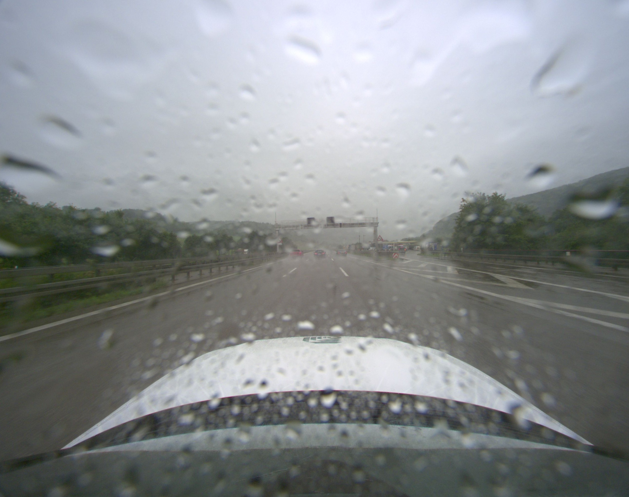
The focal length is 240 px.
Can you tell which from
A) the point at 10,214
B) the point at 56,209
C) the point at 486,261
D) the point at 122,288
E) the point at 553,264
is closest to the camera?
the point at 122,288

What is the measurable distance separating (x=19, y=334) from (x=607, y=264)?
23.0 meters

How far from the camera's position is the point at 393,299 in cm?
3029

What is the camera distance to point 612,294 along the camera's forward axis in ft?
23.8

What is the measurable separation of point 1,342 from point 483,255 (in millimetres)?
31441

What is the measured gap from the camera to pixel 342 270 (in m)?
16.8

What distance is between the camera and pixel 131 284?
30.5 feet

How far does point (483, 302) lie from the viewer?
6.35 m

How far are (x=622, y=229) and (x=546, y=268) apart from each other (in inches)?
2024

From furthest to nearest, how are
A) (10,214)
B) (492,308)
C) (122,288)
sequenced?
(10,214), (122,288), (492,308)

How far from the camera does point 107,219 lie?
43854 millimetres

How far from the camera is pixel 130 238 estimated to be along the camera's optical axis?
157 feet

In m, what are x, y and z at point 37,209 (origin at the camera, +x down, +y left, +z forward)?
(-5.37, 41.07, 34.28)

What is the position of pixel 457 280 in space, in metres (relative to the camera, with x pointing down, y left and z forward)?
(1.48, -6.14, 10.45)

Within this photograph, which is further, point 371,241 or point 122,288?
point 371,241

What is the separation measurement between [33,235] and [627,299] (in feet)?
168

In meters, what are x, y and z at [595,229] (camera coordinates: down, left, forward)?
(-3.99, -64.64, 55.04)

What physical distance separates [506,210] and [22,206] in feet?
245

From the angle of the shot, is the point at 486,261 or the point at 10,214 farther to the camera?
the point at 10,214

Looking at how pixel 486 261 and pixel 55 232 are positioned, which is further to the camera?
pixel 55 232

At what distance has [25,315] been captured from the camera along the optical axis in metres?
5.52

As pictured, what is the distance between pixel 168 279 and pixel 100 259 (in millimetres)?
45673

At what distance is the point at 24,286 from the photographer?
20.0 ft
